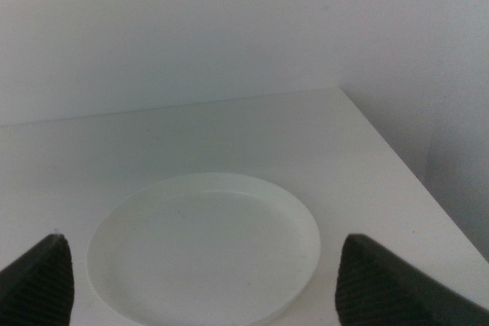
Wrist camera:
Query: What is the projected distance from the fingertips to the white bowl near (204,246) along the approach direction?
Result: about 0.216 metres
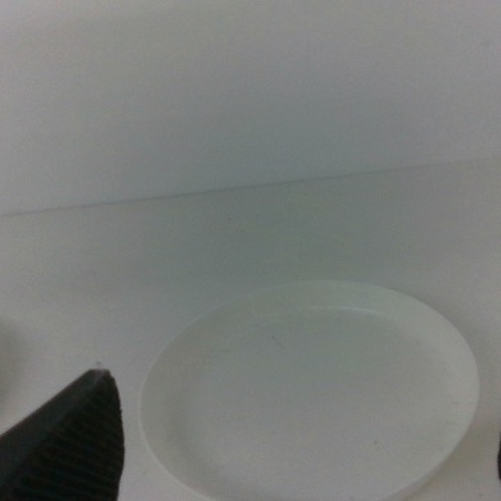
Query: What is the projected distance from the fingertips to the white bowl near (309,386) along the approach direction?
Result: about 0.215 metres
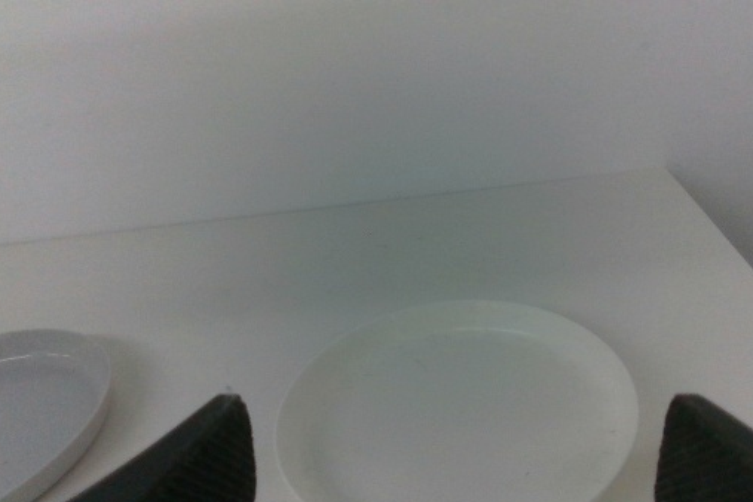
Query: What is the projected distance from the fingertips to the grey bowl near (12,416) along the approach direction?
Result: about 0.253 metres
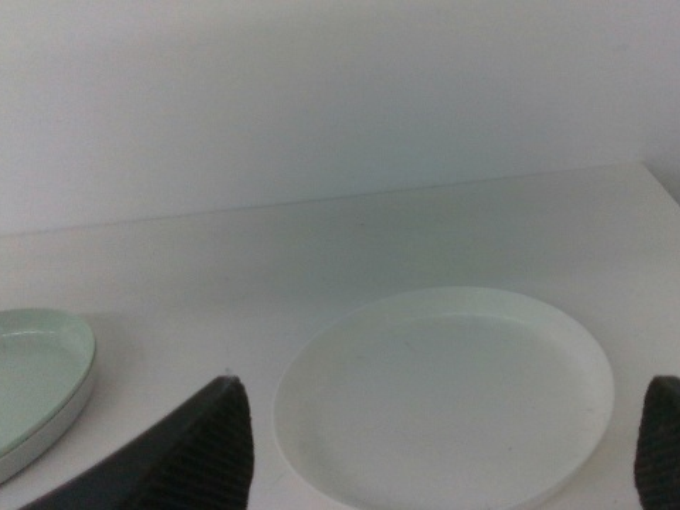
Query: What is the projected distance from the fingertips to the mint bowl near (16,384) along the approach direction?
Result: about 0.270 metres
